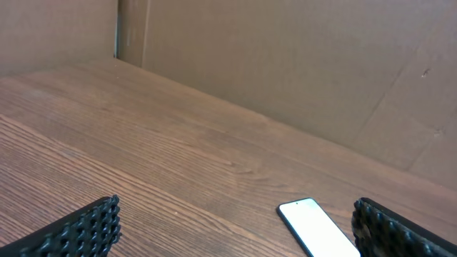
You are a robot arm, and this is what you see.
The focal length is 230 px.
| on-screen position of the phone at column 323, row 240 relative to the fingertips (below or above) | Below. |
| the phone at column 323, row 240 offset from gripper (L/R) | 0.12 metres to the right. |
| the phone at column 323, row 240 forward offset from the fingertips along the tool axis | 0.14 metres. |
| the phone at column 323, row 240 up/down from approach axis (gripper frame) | 0.19 metres down. |
